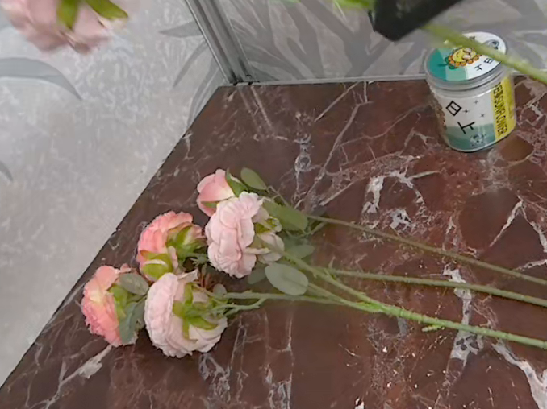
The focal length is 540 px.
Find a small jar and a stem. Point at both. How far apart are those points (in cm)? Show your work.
Small jar: pixel (470, 90), depth ~ 52.7 cm
Stem: pixel (357, 274), depth ~ 51.1 cm
Difference in the image plane ~ 20.0 cm
Depth difference = 52.7 - 51.1 = 1.6 cm
Total distance = sqrt(difference in the image plane**2 + depth difference**2) = sqrt(20.0**2 + 1.6**2) = 20.1 cm
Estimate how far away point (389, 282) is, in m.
0.503
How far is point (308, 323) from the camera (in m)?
0.504
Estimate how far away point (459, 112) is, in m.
0.549
